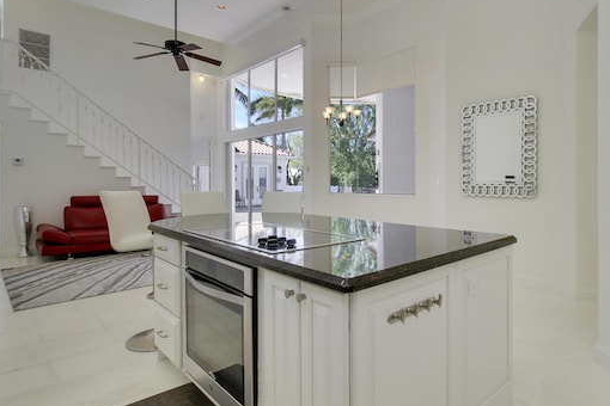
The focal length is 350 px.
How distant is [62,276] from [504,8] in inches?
250

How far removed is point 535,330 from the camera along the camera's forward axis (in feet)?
9.02

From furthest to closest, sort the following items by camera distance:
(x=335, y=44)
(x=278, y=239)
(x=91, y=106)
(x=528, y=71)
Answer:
(x=91, y=106) > (x=335, y=44) > (x=528, y=71) > (x=278, y=239)

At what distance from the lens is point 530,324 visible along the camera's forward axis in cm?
286

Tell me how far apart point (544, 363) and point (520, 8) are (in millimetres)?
3567

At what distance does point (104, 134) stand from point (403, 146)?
20.4 feet

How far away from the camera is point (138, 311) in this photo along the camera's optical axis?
354 cm

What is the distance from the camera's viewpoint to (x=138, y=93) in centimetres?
818

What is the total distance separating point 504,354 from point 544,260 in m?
2.53

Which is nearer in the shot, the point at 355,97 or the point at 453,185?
the point at 453,185

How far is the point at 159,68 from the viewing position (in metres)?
8.40

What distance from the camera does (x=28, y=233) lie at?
639 cm

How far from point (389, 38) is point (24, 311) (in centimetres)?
588

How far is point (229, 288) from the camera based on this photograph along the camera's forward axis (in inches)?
61.6

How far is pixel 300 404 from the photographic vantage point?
1.22 meters

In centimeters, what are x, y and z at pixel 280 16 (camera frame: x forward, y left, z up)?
(670, 45, 358)

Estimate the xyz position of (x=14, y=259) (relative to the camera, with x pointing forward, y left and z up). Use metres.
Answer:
(6.09, 4.58, -0.89)

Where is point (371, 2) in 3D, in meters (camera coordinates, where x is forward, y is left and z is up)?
(5.79, -1.13, 3.39)

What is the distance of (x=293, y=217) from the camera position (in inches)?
115

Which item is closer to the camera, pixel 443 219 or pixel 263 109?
pixel 443 219

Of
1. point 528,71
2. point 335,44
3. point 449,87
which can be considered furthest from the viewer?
point 335,44

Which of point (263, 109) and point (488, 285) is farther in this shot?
point (263, 109)

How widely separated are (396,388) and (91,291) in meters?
4.03
